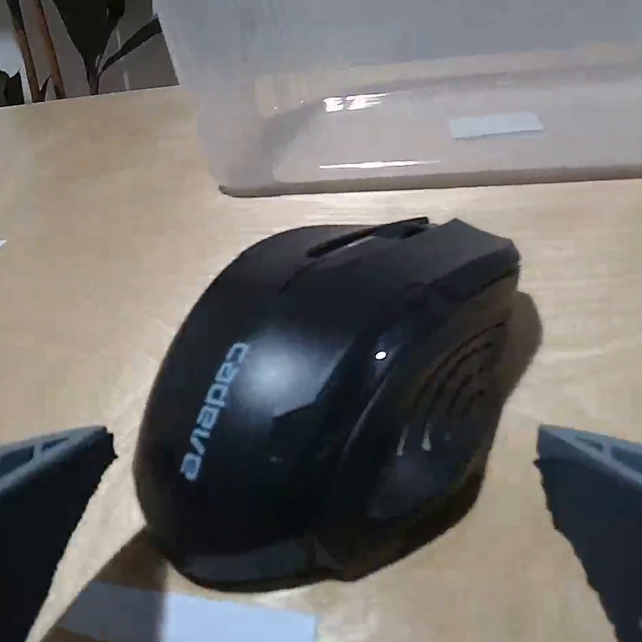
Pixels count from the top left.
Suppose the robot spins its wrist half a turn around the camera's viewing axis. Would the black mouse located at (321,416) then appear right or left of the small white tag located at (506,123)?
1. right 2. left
1
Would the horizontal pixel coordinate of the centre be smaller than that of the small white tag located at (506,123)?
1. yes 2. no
1
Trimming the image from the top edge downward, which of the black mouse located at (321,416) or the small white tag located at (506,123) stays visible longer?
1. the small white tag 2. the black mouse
2
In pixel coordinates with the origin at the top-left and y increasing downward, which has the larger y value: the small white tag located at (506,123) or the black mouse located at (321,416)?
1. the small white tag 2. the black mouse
2
